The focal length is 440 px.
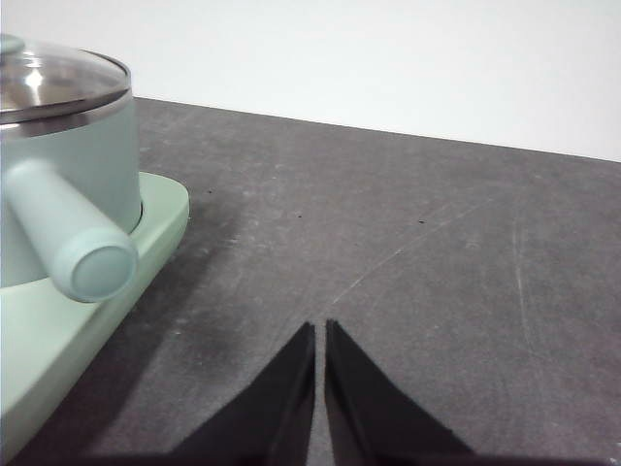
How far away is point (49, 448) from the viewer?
216 millimetres

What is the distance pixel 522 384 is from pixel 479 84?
49.2 cm

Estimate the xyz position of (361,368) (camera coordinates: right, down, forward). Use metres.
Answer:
(0.009, 0.029, 0.093)

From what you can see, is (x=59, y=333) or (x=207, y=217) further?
(x=207, y=217)

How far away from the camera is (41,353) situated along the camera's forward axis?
0.647 feet

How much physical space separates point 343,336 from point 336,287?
0.24 meters

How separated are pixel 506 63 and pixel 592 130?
0.549ft

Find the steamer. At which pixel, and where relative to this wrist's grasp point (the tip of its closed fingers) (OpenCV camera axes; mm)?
(68, 146), offset (-125, -72, 96)

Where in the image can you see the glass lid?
(49, 82)

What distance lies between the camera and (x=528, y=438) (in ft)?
0.82

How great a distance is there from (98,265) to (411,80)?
23.35 inches

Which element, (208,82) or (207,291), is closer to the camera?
(207,291)

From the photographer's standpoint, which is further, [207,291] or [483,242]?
[483,242]

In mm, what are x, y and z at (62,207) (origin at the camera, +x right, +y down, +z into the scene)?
(-105, -10, 181)

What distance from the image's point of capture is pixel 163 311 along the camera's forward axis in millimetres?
307

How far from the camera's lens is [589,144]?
663 millimetres

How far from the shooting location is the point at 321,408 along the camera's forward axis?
254mm

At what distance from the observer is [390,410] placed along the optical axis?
3.03 inches

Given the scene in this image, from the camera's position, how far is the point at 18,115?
200 millimetres
